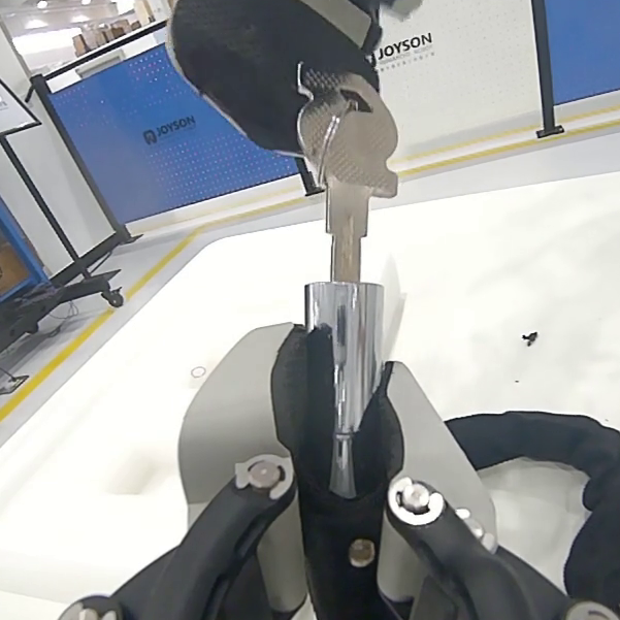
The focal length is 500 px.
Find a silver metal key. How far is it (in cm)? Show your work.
Location: (350, 151)
Edges: (348, 74), (348, 282)
Apparent size = 282 - 74 = 208 px
Actual size ≈ 5.2 cm
Distance = focal length * actual size / apparent size = 500 * 5.2 / 208 = 12.5 cm
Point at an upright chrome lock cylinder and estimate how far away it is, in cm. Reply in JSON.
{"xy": [343, 356], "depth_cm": 10.7}
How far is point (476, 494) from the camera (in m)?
0.090
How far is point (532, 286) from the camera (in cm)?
39.1
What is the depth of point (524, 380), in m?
0.303
